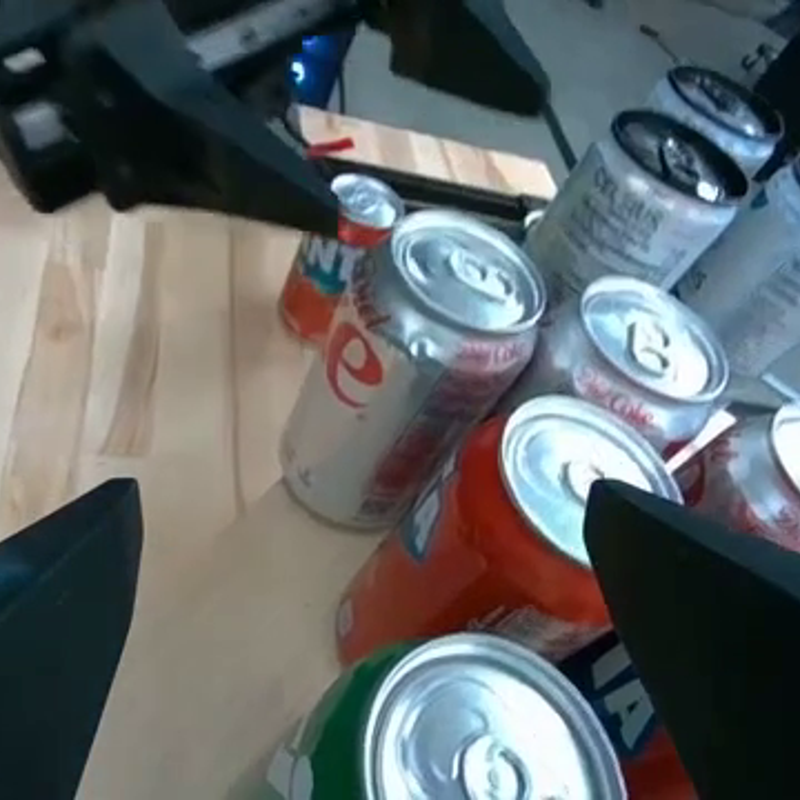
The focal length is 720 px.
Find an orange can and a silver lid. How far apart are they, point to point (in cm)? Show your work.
Orange can: pixel (481, 567), depth ~ 18.5 cm
Silver lid: pixel (481, 730), depth ~ 13.6 cm
Gap across the image ~ 2.2 cm
Depth gap = 18.5 - 13.6 = 4.9 cm
Straight-line distance = sqrt(gap across the image**2 + depth gap**2) = sqrt(2.2**2 + 4.9**2) = 5.4 cm
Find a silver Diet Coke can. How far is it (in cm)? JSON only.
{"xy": [796, 478], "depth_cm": 21.4}
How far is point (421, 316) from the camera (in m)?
0.231
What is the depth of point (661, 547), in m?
0.088
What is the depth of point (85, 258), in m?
0.551
